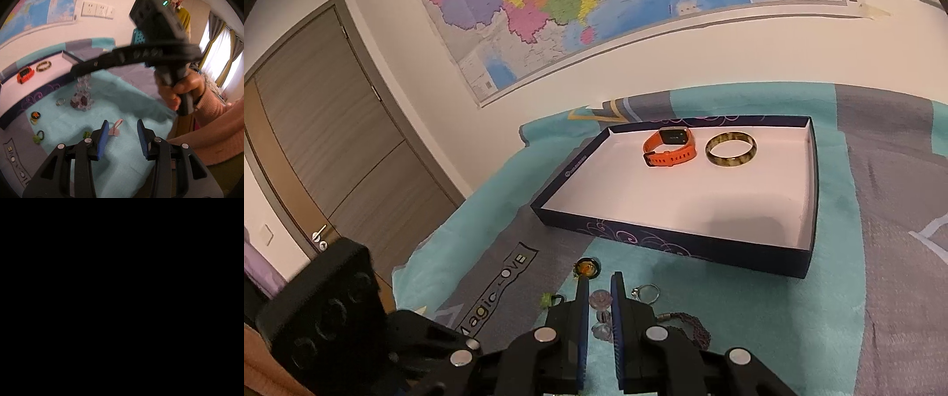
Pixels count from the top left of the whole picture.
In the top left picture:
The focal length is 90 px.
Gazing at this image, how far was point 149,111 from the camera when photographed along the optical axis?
0.202 metres

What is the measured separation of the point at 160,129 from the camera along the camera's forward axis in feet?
0.574

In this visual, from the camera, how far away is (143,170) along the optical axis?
112 millimetres

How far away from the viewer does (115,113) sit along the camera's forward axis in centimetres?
18.1

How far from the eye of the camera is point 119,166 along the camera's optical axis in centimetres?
11.2

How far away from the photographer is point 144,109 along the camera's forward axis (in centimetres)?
20.4

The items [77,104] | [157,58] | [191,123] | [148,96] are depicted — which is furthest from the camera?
[191,123]

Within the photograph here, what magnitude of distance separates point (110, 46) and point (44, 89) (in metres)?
0.489

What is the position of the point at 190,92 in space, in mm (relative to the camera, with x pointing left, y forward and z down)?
(-120, 133, -11)

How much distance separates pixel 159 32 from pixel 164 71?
2.32 inches

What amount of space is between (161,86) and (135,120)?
0.082 meters

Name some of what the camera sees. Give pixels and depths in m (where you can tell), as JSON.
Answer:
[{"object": "green ring", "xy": [86, 134]}, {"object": "silver ring", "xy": [60, 102]}, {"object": "bracelet", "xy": [83, 85]}, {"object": "black-and-orange ring", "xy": [35, 115]}, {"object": "green pompom tie", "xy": [37, 137]}, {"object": "pink hair clip", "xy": [115, 129], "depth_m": 0.144}]

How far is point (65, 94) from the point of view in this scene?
0.181m

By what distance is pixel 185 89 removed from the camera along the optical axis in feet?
0.378

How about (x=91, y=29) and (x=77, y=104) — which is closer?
(x=77, y=104)

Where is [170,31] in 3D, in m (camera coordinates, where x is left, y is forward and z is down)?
(-0.053, 0.073, -0.074)

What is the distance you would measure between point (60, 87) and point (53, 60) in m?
0.180

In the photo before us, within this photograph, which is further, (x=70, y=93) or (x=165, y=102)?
(x=165, y=102)
